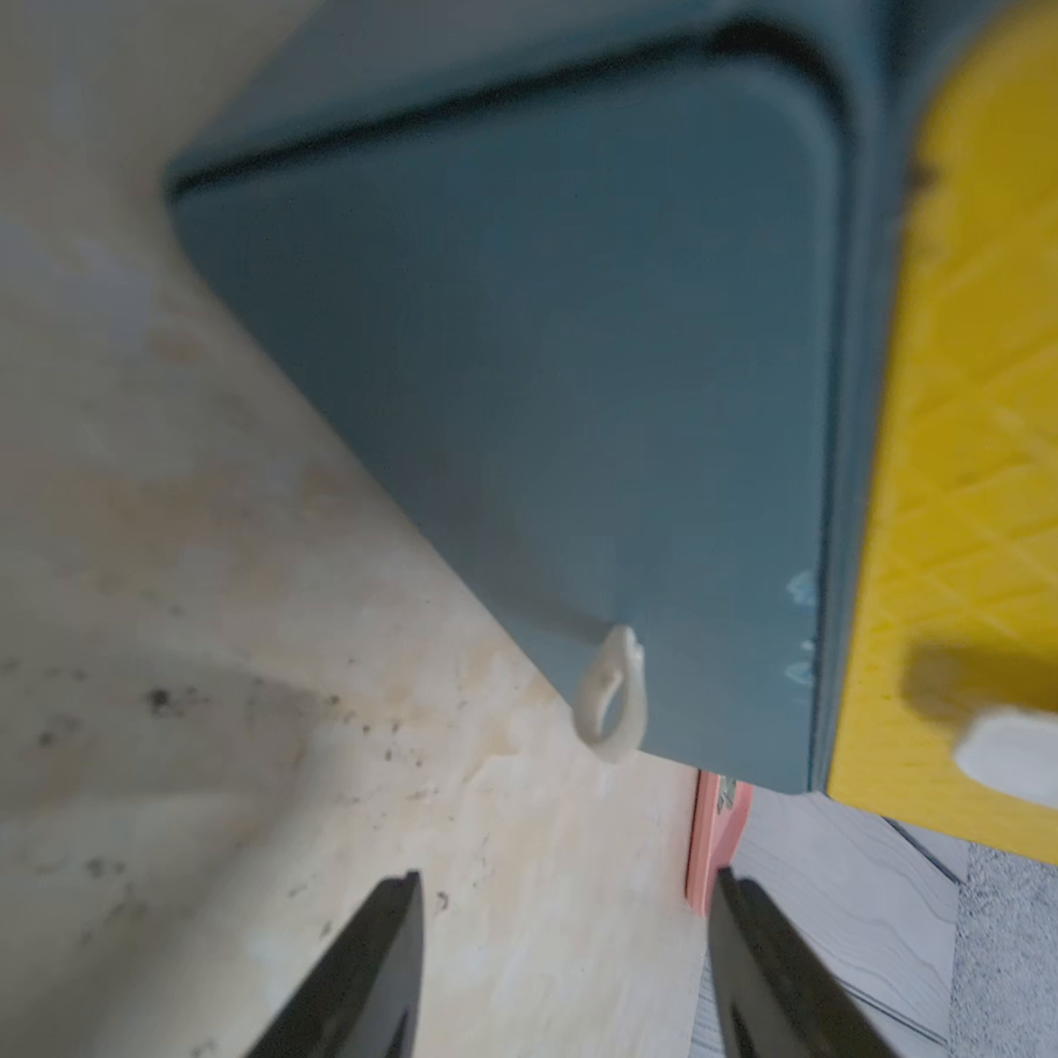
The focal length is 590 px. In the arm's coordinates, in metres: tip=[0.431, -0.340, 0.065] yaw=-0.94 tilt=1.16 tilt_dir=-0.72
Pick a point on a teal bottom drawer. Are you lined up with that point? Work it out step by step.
Teal bottom drawer: at (556, 368)
Where the gripper would land, going straight down: (355, 819)
Error right in the image ≈ -0.012 m, ignoring height (the point only appears right of the landing spot because of the viewpoint)
Error up in the image ≈ 0.075 m
Image right, in the arm's axes = (cos(yaw), sin(yaw)) = (cos(-0.94), sin(-0.94)) = (0.590, -0.808)
Image up, in the arm's axes = (-sin(yaw), cos(yaw)) = (0.808, 0.590)
Move = error right * image right + error up * image up = -0.012 * (0.590, -0.808) + 0.075 * (0.808, 0.590) = (0.054, 0.054) m
New position = tip + move = (0.431, -0.340) + (0.054, 0.054) = (0.485, -0.286) m
Length of the move = sqrt(0.054^2 + 0.054^2) = 0.076 m
Lined up (within 0.02 m)? 0.076 >= 0.02, so no
